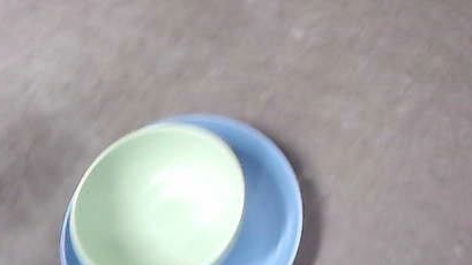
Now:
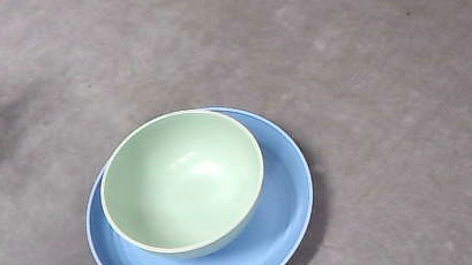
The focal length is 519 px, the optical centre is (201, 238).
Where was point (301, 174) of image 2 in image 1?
[288, 183]
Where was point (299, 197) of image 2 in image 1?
[288, 209]
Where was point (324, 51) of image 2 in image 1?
[303, 39]
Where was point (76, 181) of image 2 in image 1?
[50, 208]
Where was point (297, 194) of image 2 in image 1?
[285, 205]
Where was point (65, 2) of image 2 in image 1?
[21, 9]
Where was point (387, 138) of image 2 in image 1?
[379, 133]
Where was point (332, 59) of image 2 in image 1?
[313, 47]
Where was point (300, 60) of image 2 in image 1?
[278, 51]
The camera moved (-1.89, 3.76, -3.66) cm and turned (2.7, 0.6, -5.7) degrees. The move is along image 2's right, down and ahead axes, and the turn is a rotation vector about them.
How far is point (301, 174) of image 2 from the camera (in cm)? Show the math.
Match in image 1: (288, 183)
Lens distortion: small
Without the rotation = (288, 183) rotated by (-2.7, -0.6, 5.7) degrees = (286, 216)
Disparity in y = 216 - 174 = 42 px
Pixels from centre = 216 - 238 = -22 px
Depth = (focal length * move down - pixels from centre * move ahead) / disparity = (519 * 3.76 - (-22) * (-3.66)) / 42 = (1951.44 - 80.52) / 42 = 1870.92 / 42 = 44.5 cm
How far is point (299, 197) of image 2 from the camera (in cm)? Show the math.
Match in image 1: (288, 209)
Lens distortion: small
Without the rotation = (288, 209) rotated by (-2.7, -0.6, 5.7) degrees = (284, 242)
Disparity in y = 242 - 197 = 45 px
Pixels from centre = 242 - 238 = 4 px
Depth = (focal length * move down - pixels from centre * move ahead) / disparity = (519 * 3.76 - 4 * (-3.66)) / 45 = (1951.44 - (-14.64)) / 45 = 1966.08 / 45 = 43.7 cm
